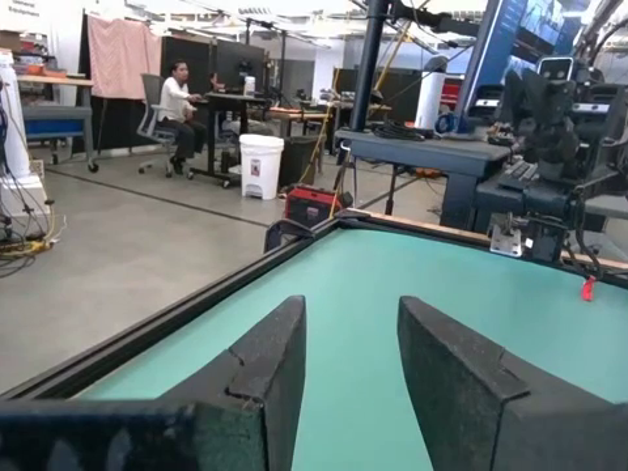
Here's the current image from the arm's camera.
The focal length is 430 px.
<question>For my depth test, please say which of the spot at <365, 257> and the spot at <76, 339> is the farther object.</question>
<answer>the spot at <76, 339></answer>
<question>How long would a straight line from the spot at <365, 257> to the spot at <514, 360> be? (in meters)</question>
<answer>0.61 meters</answer>
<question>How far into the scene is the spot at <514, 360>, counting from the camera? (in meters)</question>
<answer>0.07 meters</answer>
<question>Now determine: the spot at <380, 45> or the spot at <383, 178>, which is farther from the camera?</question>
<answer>the spot at <383, 178></answer>
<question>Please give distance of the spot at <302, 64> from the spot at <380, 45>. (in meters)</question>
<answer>4.81 meters</answer>
